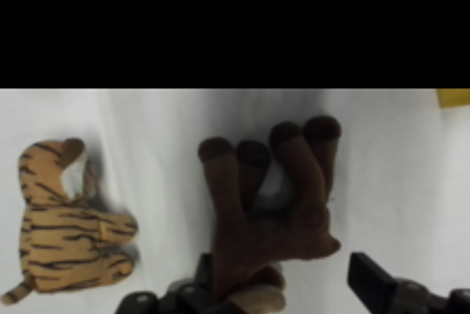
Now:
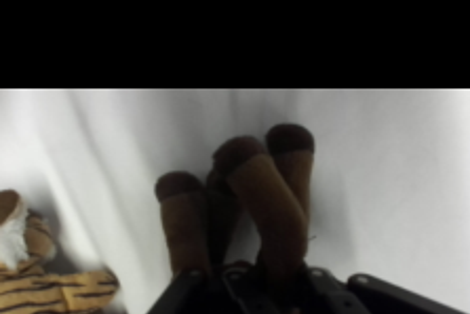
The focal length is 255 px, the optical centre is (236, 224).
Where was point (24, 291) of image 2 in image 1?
[74, 217]
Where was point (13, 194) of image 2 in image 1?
[80, 143]
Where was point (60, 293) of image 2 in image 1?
[97, 225]
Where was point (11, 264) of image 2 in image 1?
[71, 195]
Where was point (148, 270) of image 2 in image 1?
[163, 224]
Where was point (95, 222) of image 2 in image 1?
[131, 177]
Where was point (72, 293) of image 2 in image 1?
[106, 227]
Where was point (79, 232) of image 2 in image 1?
[115, 182]
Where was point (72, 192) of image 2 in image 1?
[118, 149]
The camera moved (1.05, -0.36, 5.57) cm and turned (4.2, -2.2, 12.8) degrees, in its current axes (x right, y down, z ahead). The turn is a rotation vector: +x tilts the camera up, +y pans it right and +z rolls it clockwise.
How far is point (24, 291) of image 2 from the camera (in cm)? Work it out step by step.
Same point in image 1: (74, 217)
Lens distortion: small
Corrected for the turn = (74, 217) rotated by (-4.2, 2.2, -12.8) degrees = (91, 270)
Parallax in x = 91 - 24 = 67 px
Pixels from centre = 91 - 236 = -145 px
Depth = (focal length × move right - pixels from centre × move ahead) / parallax = (255 × 1.05 - (-145) × 5.57) / 67 = (267.75 - (-807.65)) / 67 = 1075.4 / 67 = 16.1 cm
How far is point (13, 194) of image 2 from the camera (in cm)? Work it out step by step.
Same point in image 1: (80, 143)
Lens distortion: small
Corrected for the turn = (80, 143) rotated by (-4.2, 2.2, -12.8) degrees = (84, 198)
Parallax in x = 84 - 13 = 71 px
Pixels from centre = 84 - 236 = -152 px
Depth = (focal length × move right - pixels from centre × move ahead) / parallax = (255 × 1.05 - (-152) × 5.57) / 71 = (267.75 - (-846.64)) / 71 = 1114.39 / 71 = 15.7 cm
